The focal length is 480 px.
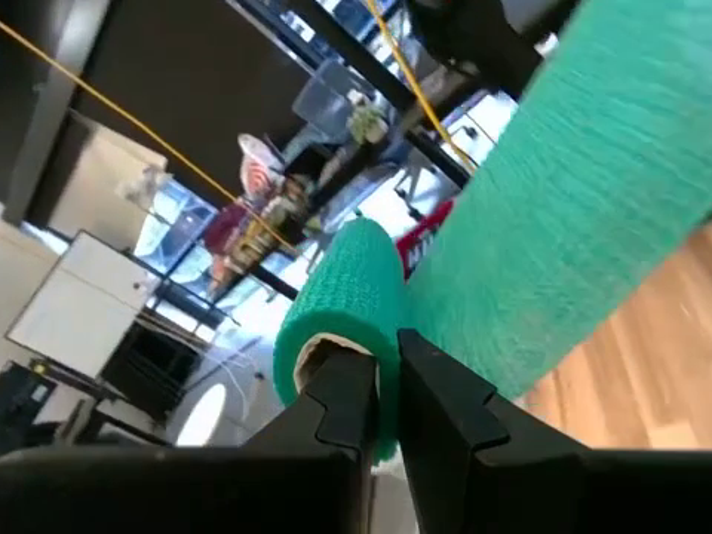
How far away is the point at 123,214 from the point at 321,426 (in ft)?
15.871

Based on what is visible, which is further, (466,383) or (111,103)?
(111,103)

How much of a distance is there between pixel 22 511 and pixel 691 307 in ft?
2.123

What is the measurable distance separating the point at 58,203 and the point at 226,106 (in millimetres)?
2059

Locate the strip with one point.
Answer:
(570, 223)

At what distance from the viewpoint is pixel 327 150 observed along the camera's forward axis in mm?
2501

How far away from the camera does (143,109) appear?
3688mm

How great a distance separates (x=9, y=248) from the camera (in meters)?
3.955

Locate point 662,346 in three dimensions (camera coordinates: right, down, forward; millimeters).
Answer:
(341, 89, 544)

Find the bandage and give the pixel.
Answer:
[359, 285]

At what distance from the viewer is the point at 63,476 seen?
35 mm

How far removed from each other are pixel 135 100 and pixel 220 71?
0.773 meters

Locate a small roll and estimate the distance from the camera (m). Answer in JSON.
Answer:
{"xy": [335, 315], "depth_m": 0.094}

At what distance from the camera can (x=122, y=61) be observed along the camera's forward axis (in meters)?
3.488

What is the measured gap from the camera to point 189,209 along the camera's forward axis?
4128mm

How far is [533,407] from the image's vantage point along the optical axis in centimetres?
63.3

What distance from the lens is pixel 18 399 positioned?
324.4 cm

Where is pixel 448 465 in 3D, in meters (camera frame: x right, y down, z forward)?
(0.013, 0.028, 0.068)

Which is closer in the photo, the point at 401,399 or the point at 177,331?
the point at 401,399
